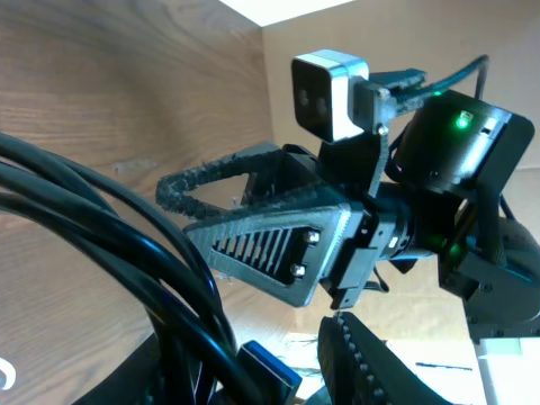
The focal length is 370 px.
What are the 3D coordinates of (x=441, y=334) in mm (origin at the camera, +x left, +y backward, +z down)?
(-415, -885, 320)

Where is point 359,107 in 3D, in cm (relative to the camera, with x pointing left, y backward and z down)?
(-4.5, -18.6, -4.8)

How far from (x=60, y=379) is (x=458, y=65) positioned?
2.856 ft

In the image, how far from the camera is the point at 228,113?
741 mm

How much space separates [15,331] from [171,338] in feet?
1.178

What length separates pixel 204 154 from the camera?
65.1 cm

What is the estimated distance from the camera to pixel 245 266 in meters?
0.183

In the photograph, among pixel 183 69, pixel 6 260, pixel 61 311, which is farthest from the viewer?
pixel 183 69

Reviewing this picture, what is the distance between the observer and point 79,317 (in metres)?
0.404

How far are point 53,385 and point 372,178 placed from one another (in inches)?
15.22

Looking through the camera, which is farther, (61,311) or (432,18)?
(432,18)

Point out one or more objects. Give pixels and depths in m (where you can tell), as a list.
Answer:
- green light [461, 118]: 0.230 m
- black cords [116, 243]

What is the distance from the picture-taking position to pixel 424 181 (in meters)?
0.246

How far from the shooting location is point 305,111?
21.3 centimetres

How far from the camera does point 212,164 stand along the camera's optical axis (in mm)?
215

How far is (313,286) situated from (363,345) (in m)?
0.122

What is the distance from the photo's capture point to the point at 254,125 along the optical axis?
0.850 metres

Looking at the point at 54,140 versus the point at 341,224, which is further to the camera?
the point at 54,140
